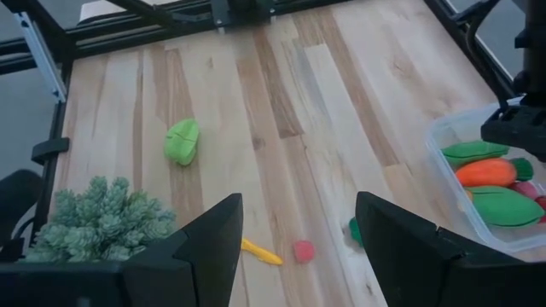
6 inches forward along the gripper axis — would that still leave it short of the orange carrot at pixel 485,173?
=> yep
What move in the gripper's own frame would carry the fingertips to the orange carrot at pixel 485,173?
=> It's 26 centimeters to the right, 9 centimeters down and 23 centimeters forward.
